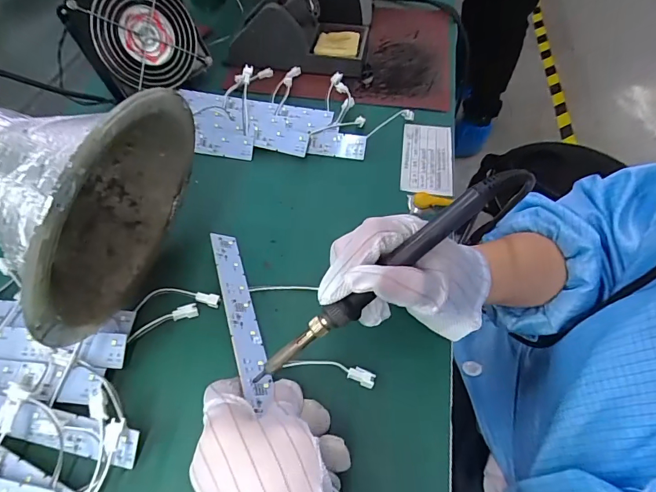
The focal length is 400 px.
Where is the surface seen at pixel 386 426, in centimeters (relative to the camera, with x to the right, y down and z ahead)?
(4.0, 12.6, 29.1)

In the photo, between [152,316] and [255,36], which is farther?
[255,36]

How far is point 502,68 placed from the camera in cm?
125.2

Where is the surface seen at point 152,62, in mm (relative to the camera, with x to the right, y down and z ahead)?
(-198, -207, 426)

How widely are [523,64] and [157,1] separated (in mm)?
1845

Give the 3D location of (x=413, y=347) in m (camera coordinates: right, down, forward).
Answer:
(0.063, 0.076, 0.309)

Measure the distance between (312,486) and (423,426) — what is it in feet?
0.40

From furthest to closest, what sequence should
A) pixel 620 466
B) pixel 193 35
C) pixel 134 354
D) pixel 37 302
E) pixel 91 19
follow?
pixel 193 35
pixel 91 19
pixel 134 354
pixel 620 466
pixel 37 302

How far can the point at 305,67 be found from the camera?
48.7cm

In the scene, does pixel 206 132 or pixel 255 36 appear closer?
pixel 206 132

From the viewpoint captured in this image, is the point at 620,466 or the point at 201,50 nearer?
the point at 620,466

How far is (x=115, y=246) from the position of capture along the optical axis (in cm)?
31.5

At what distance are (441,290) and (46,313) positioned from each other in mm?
224

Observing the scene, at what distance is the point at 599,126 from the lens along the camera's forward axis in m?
1.59

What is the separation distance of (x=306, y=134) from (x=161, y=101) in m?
0.20

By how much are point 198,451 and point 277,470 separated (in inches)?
1.96

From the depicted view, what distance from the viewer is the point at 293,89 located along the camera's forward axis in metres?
0.48

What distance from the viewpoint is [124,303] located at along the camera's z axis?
311 mm

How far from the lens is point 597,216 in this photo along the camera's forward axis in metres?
0.34

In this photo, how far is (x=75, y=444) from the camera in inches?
10.32

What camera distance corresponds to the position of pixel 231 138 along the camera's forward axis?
411 mm

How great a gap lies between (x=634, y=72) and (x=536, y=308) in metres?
1.76

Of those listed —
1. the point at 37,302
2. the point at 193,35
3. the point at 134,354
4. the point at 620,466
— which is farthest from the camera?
the point at 193,35
